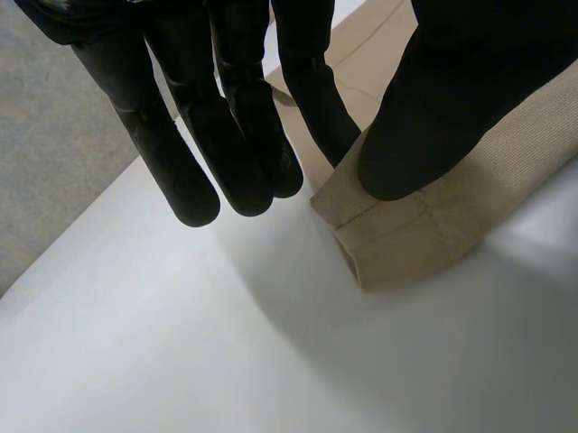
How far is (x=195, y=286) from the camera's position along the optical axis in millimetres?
266

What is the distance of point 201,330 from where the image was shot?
236 millimetres

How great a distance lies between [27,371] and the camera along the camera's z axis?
0.341 meters

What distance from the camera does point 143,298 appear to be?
0.301 m

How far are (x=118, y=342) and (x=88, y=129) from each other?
1.177ft

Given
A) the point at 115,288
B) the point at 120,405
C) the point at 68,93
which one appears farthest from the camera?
the point at 68,93

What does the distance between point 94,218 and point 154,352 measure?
0.304 m

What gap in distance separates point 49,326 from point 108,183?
24.5 cm

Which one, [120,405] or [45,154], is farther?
[45,154]

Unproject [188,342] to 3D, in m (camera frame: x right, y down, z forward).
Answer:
(-0.068, 0.083, 0.237)

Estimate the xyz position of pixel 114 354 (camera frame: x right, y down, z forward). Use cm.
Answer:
(-13.8, 10.7, 27.7)

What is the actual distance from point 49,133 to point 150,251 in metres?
0.296

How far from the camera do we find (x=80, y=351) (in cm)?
30.9

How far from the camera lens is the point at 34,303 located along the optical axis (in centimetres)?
43.1

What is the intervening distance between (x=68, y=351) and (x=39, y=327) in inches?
3.75

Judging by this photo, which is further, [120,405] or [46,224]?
[46,224]

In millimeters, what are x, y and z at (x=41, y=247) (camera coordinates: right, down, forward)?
(-379, 43, 535)

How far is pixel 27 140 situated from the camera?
48.3 centimetres

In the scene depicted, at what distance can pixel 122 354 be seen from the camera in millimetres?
271

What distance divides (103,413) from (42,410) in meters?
0.087

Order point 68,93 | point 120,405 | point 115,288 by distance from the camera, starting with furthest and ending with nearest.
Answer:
point 68,93
point 115,288
point 120,405

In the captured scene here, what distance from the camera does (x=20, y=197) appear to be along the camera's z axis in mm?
502

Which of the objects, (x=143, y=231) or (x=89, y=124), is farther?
(x=89, y=124)
